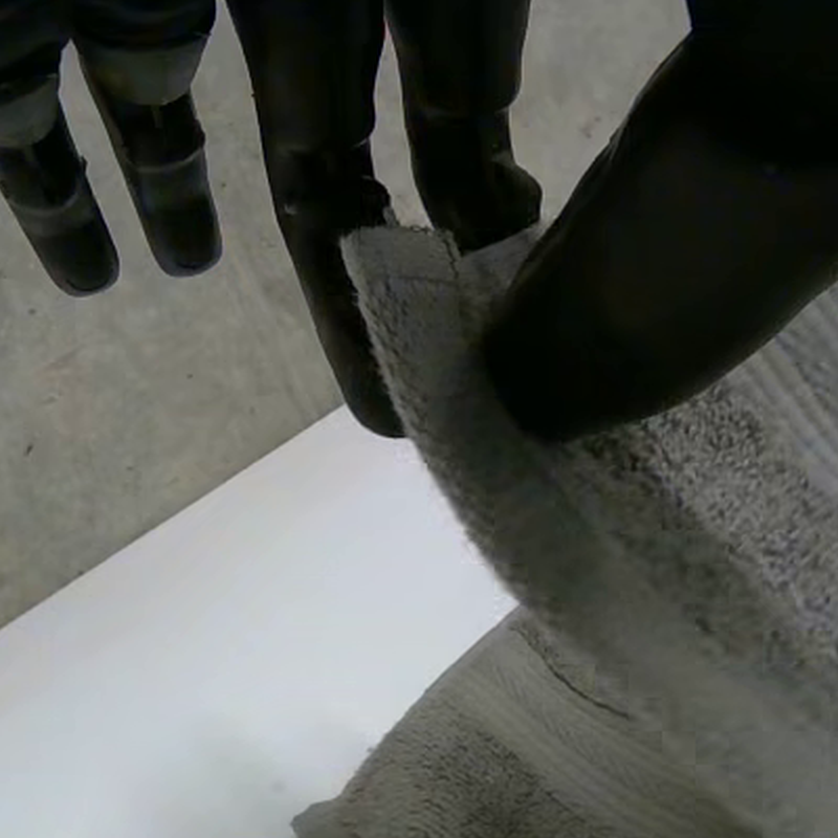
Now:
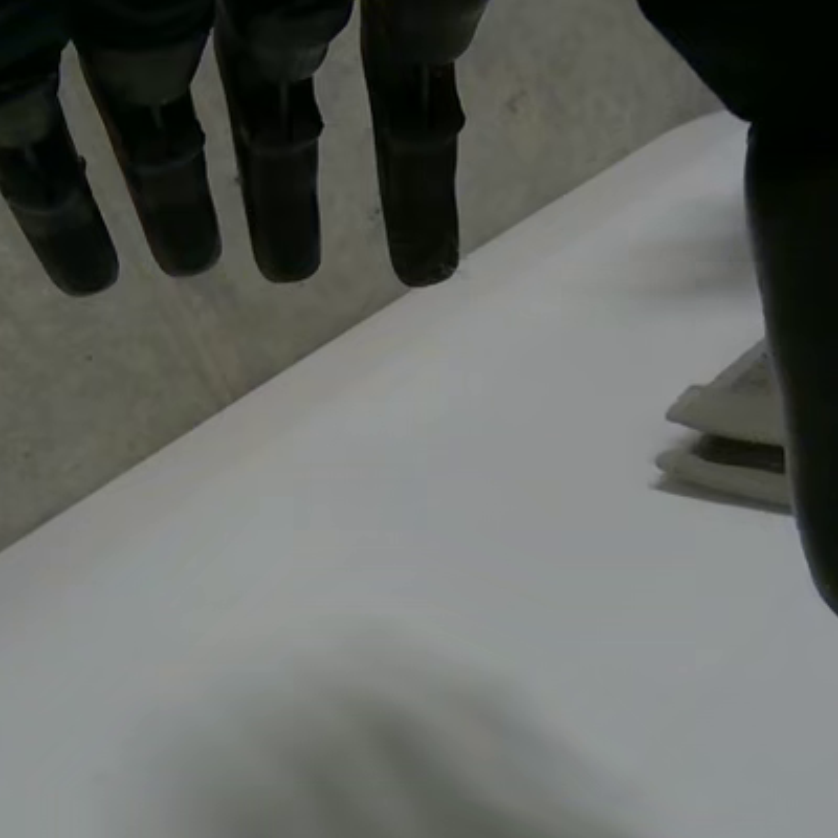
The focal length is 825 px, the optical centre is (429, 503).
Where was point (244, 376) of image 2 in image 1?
[330, 393]
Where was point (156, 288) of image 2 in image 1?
[250, 308]
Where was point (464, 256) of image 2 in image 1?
hidden
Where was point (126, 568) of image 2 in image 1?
[242, 582]
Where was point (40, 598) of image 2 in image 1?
[157, 608]
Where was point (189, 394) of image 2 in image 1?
[280, 411]
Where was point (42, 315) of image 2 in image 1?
[148, 335]
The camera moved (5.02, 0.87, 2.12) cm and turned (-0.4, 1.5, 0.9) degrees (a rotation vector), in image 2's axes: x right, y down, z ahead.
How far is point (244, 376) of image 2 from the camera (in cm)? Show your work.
In image 1: (330, 393)
Lens distortion: small
Corrected for the turn = (330, 393) rotated by (0.4, -1.5, -0.9) degrees = (306, 388)
Shift in x = 306 − 244 = 62 px
Pixels from centre = 306 − 429 = -123 px
Depth = (focal length × move right − pixels from centre × move ahead) ÷ shift = (825 × 5.02 − (-123) × 2.12) ÷ 62 = (4141.5 − (-260.76)) ÷ 62 = 4402.26 ÷ 62 = 71.0 cm
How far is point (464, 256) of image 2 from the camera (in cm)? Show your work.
In image 1: hidden, so can't triangulate
Depth by eye ≈ 81.3 cm
